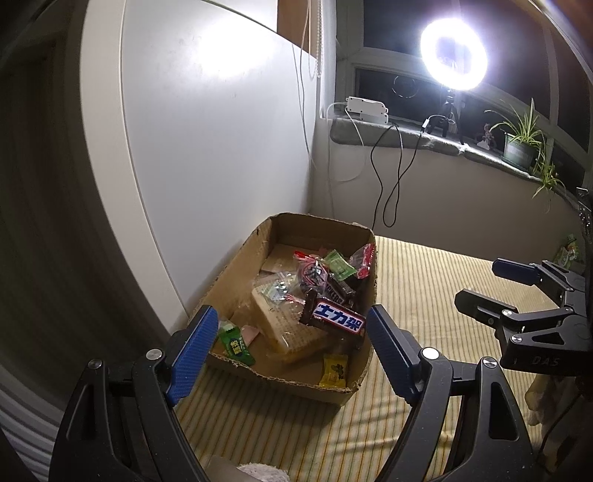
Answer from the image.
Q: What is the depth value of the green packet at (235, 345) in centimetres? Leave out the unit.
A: 22.0
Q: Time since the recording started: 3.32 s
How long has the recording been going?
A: 3.32 s
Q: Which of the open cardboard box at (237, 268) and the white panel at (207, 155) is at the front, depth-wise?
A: white panel
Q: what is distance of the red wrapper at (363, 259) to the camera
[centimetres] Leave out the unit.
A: 27.2
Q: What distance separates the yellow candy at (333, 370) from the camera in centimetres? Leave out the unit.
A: 20.0
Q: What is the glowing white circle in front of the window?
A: A ring light
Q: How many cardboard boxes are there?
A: One
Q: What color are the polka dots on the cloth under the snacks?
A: The cloth doesn't have polka dots; it has stripes.
